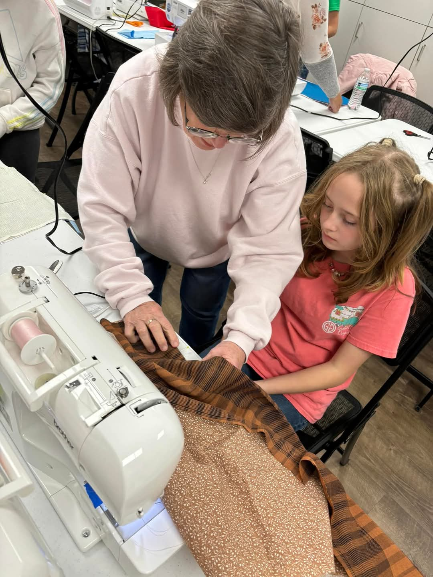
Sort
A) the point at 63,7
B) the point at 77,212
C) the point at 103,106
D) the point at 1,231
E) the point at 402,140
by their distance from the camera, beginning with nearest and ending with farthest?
the point at 103,106
the point at 1,231
the point at 77,212
the point at 402,140
the point at 63,7

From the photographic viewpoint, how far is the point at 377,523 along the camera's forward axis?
1.61 meters

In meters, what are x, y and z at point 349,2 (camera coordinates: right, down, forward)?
(1.27, -2.73, 4.01)

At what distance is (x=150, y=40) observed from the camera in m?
2.76

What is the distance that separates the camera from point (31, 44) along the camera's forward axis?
1.58 meters

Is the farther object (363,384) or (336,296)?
(363,384)

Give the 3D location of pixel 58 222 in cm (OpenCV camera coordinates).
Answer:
(-43, -18, 114)

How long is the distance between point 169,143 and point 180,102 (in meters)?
0.23

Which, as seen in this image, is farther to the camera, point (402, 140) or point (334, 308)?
point (402, 140)

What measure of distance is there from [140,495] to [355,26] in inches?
186

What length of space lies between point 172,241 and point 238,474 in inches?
25.2

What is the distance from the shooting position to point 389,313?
1.07m

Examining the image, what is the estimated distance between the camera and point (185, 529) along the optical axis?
24.6 inches

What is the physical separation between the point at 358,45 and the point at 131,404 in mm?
4616

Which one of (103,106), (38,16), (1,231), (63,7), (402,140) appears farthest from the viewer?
(63,7)

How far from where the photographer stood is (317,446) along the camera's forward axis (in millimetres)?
1206

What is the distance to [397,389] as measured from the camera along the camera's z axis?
2.12 m

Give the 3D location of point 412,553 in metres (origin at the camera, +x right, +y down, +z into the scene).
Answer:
(0.72, 0.97, 1.54)

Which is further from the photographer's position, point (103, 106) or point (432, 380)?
point (432, 380)

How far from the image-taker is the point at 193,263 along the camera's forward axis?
122 centimetres

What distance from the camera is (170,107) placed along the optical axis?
0.75 meters

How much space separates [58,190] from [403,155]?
4.82 ft

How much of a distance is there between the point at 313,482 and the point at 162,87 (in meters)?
0.75
